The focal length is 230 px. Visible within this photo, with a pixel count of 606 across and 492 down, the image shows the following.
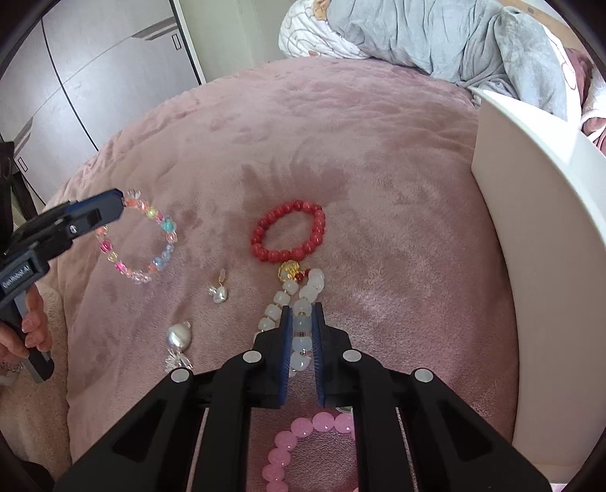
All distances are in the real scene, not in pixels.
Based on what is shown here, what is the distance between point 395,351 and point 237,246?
14.8 cm

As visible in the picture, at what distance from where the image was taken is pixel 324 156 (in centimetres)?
25.5

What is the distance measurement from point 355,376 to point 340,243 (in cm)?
11.5

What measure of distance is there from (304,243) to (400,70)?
0.719m

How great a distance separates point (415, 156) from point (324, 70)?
0.510 meters

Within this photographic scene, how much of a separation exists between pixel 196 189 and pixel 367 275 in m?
0.226

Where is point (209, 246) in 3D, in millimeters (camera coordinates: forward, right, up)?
(201, -85, 5)

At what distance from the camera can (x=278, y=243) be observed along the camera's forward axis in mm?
192

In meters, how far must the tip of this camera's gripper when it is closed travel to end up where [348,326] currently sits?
0.028

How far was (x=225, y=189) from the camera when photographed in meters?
0.248

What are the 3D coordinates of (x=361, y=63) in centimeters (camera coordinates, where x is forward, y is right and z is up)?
(56.0, 19.1, 61.6)

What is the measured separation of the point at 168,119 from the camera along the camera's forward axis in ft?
1.440

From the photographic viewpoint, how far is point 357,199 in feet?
0.656

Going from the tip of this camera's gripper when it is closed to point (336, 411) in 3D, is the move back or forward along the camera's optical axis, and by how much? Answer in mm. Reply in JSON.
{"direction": "back", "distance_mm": 22}

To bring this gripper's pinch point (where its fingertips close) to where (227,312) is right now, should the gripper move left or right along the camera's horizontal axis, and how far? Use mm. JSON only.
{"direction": "left", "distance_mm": 55}

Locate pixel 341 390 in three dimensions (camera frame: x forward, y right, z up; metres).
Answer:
(0.067, 0.013, -0.046)

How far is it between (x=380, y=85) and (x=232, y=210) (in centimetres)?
48.1

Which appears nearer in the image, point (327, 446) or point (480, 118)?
point (327, 446)

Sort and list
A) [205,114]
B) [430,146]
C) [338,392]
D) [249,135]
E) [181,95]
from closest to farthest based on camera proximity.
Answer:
[338,392], [430,146], [249,135], [205,114], [181,95]

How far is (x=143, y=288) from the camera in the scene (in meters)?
0.182

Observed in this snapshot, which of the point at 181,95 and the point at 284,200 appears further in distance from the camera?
the point at 181,95

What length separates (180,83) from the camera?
1183 mm

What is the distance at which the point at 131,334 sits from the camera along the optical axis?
0.157 metres

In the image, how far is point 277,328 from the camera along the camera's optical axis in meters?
0.099

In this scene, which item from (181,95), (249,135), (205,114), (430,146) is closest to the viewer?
(430,146)

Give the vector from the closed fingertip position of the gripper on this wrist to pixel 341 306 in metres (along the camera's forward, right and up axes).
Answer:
(0.013, 0.023, 0.002)

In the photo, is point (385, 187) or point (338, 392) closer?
point (338, 392)
